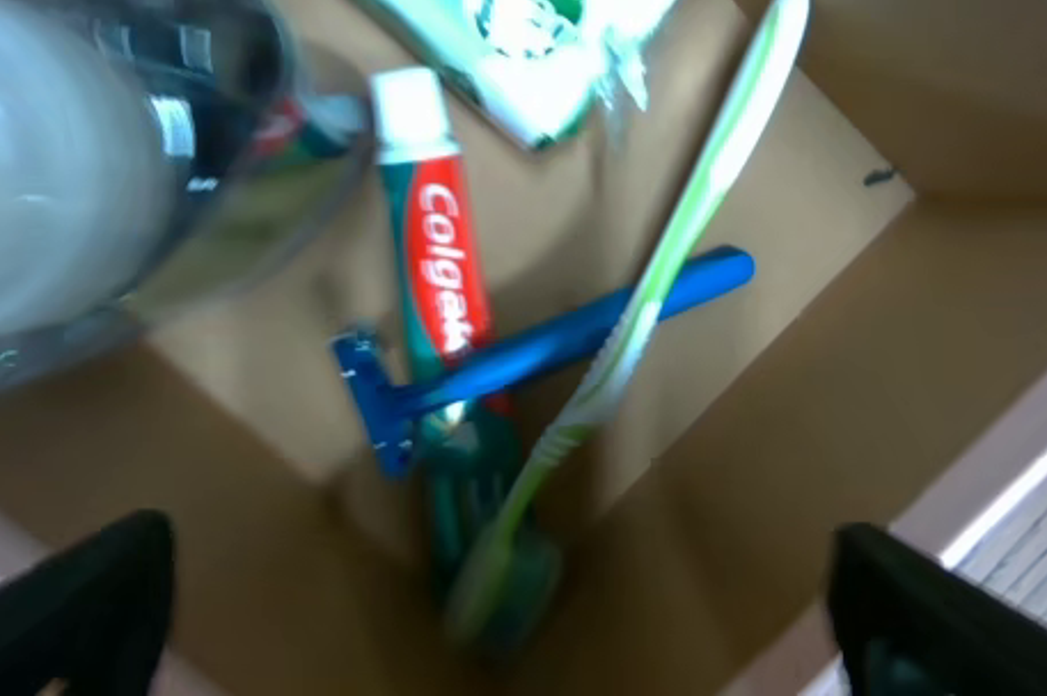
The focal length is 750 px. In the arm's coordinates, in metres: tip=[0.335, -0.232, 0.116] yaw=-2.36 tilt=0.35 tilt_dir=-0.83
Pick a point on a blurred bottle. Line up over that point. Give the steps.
Blurred bottle: at (26, 147)
Spot straight below the gripper: (496, 379)
Offset right in the image ≈ -0.053 m
Offset up in the image ≈ 0.049 m
Image right, in the arm's axes = (cos(yaw), sin(yaw)) = (cos(-2.36), sin(-2.36)) = (-0.710, -0.704)
Image up, in the arm's axes = (-sin(yaw), cos(yaw)) = (0.704, -0.710)
Move = offset right * image right + offset up * image up = -0.053 * (-0.710, -0.704) + 0.049 * (0.704, -0.710) = (0.072, 0.003) m
New position = tip + move = (0.335, -0.232) + (0.072, 0.003) = (0.407, -0.229) m
Distance to move = sqrt(0.072^2 + 0.003^2) = 0.072 m
Already lined up (within 0.02 m)? 0.072 >= 0.02, so no
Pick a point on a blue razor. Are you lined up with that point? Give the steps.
Blue razor: at (537, 346)
Spot straight below the gripper: (496, 379)
Offset right in the image ≈ 0.011 m
Offset up in the image ≈ 0.008 m
Image right, in the arm's axes = (cos(yaw), sin(yaw)) = (cos(-2.36), sin(-2.36)) = (-0.710, -0.704)
Image up, in the arm's axes = (-sin(yaw), cos(yaw)) = (0.704, -0.710)
Move = offset right * image right + offset up * image up = 0.011 * (-0.710, -0.704) + 0.008 * (0.704, -0.710) = (-0.002, -0.013) m
New position = tip + move = (0.335, -0.232) + (-0.002, -0.013) = (0.333, -0.245) m
Distance to move = sqrt((-0.002)^2 + (-0.013)^2) = 0.013 m
Lined up (within 0.02 m)? 0.013 < 0.02, so yes
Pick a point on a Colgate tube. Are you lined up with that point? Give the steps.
Colgate tube: at (431, 241)
Spot straight below the gripper: (496, 379)
Offset right in the image ≈ -0.016 m
Offset up in the image ≈ 0.035 m
Image right, in the arm's axes = (cos(yaw), sin(yaw)) = (cos(-2.36), sin(-2.36)) = (-0.710, -0.704)
Image up, in the arm's axes = (-sin(yaw), cos(yaw)) = (0.704, -0.710)
Move = offset right * image right + offset up * image up = -0.016 * (-0.710, -0.704) + 0.035 * (0.704, -0.710) = (0.036, -0.014) m
New position = tip + move = (0.335, -0.232) + (0.036, -0.014) = (0.371, -0.246) m
Distance to move = sqrt(0.036^2 + (-0.014)^2) = 0.039 m
Lined up (within 0.02 m)? 0.039 >= 0.02, so no
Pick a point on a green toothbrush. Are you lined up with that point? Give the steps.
Green toothbrush: at (676, 250)
Spot straight below the gripper: (496, 379)
Offset right in the image ≈ 0.044 m
Offset up in the image ≈ 0.033 m
Image right, in the arm's axes = (cos(yaw), sin(yaw)) = (cos(-2.36), sin(-2.36)) = (-0.710, -0.704)
Image up, in the arm's axes = (-sin(yaw), cos(yaw)) = (0.704, -0.710)
Move = offset right * image right + offset up * image up = 0.044 * (-0.710, -0.704) + 0.033 * (0.704, -0.710) = (-0.008, -0.054) m
New position = tip + move = (0.335, -0.232) + (-0.008, -0.054) = (0.327, -0.286) m
Distance to move = sqrt((-0.008)^2 + (-0.054)^2) = 0.055 m
Lined up (within 0.02 m)? 0.055 >= 0.02, so no
